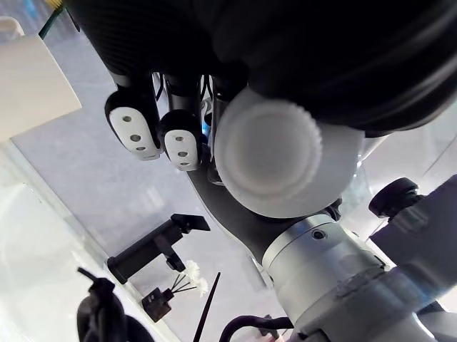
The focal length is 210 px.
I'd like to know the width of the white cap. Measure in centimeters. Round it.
5

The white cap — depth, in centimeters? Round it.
7

